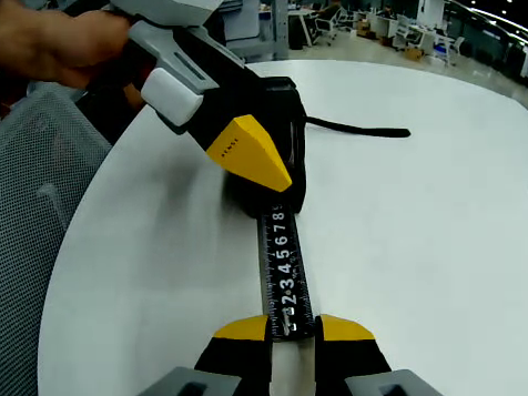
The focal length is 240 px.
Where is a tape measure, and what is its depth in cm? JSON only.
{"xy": [281, 253], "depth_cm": 13.9}
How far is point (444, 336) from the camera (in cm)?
11.5
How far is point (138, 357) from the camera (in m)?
0.102
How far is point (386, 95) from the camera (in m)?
0.345
